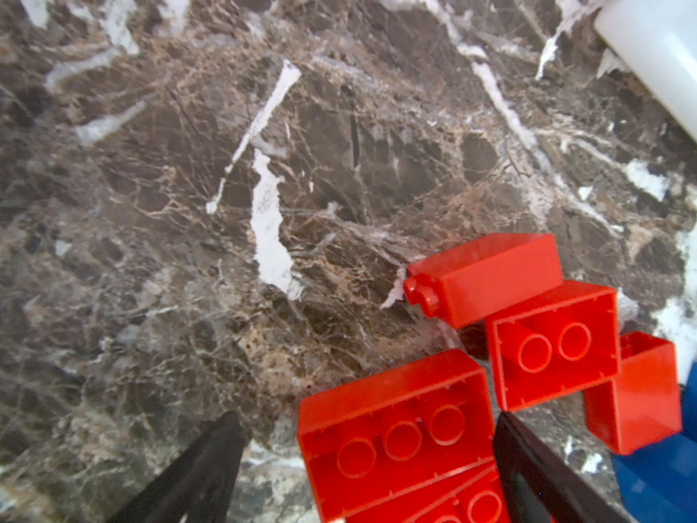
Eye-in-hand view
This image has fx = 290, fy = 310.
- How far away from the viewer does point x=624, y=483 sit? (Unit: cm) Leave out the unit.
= 13.2
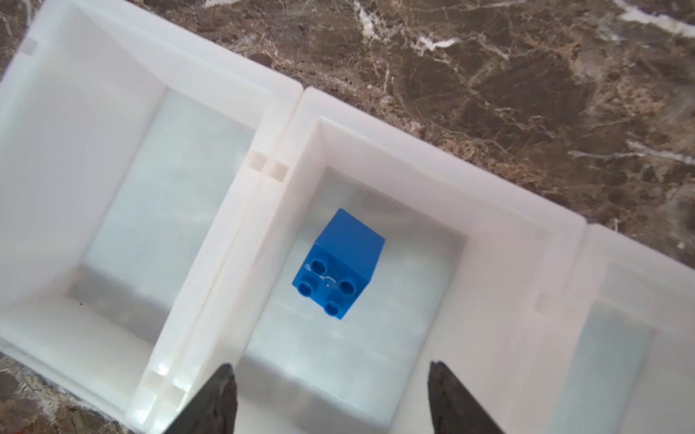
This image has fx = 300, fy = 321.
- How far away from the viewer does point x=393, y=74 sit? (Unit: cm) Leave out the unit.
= 20.4
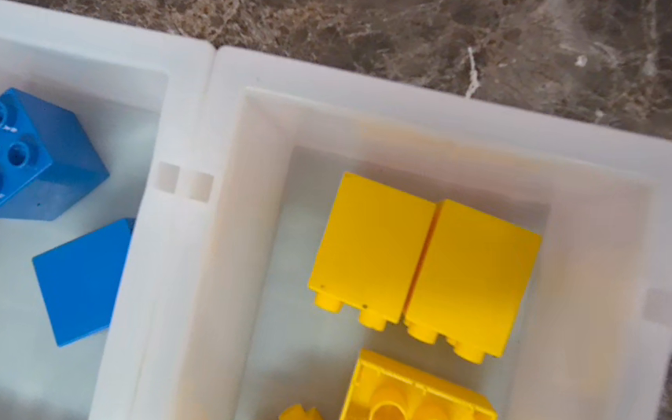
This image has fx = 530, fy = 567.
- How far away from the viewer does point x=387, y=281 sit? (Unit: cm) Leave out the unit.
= 17.3
